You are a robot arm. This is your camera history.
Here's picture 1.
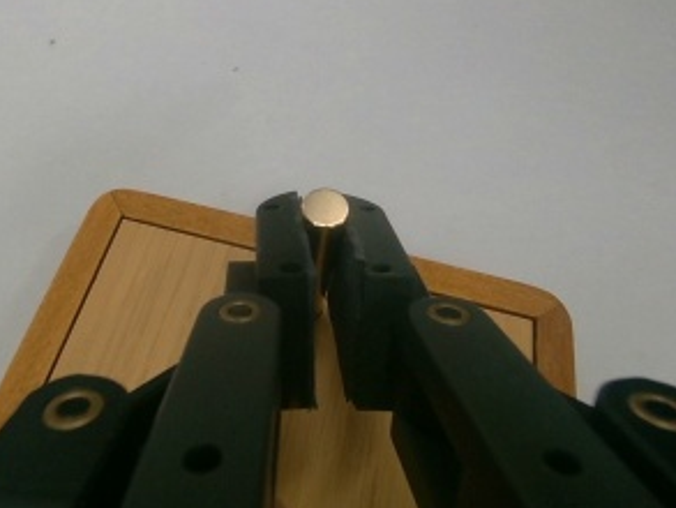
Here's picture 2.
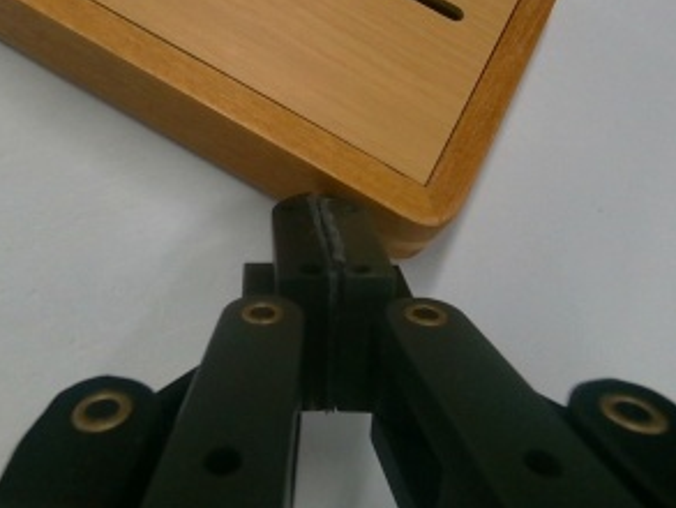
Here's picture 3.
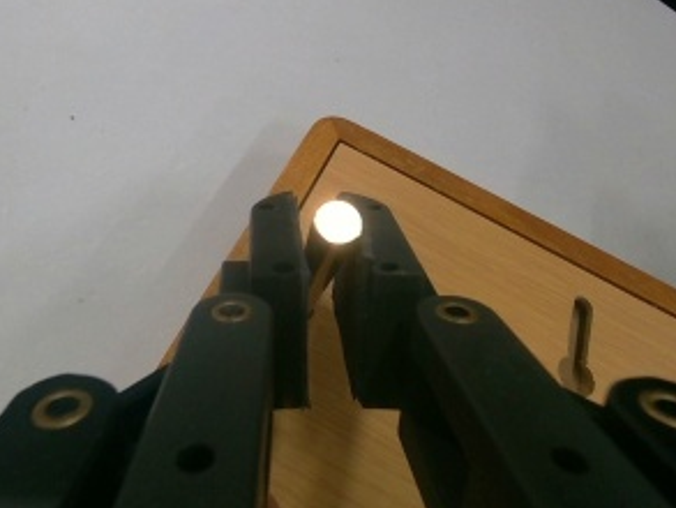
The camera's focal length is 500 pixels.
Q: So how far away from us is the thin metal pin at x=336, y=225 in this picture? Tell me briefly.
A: It's 9.4 cm away.
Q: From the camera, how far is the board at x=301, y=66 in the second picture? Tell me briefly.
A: The camera is 11.0 cm from the board at x=301, y=66 in the second picture.
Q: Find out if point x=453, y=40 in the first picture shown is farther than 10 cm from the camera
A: Yes.
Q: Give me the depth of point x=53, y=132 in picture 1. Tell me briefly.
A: Its depth is about 15.3 cm.
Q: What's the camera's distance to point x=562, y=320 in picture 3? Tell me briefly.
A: About 12.7 cm from the camera.
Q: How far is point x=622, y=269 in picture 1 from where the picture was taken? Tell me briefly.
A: Estimated at 16.4 cm.
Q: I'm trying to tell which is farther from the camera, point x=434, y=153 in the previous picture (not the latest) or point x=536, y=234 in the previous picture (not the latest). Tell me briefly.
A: That's point x=536, y=234 in the previous picture (not the latest).
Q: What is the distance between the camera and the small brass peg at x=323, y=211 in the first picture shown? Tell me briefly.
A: About 10.4 cm.
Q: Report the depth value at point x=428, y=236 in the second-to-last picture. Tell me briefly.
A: Depth: 9.9 cm.
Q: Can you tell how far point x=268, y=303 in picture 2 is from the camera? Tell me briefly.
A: It's 7.6 cm away.
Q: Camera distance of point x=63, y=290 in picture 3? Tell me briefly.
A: It's about 11.4 cm away.
